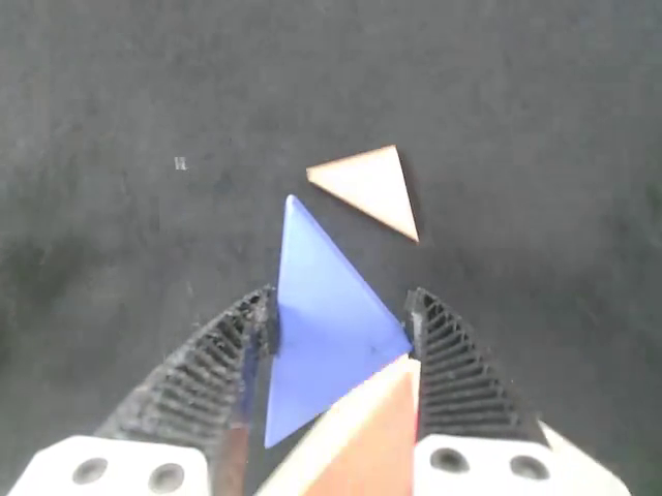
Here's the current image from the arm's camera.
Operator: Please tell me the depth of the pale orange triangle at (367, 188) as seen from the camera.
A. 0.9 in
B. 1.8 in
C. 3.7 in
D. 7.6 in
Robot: D.
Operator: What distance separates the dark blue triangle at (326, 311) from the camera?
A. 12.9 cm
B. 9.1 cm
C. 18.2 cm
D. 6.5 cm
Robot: A.
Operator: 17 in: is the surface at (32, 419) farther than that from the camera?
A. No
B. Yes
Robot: A.
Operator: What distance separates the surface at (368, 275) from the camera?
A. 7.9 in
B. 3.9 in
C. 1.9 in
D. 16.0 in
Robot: A.
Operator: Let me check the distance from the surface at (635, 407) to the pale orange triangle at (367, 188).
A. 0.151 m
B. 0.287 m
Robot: A.
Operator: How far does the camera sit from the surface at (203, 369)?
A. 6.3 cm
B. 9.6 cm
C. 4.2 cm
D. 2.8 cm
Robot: B.
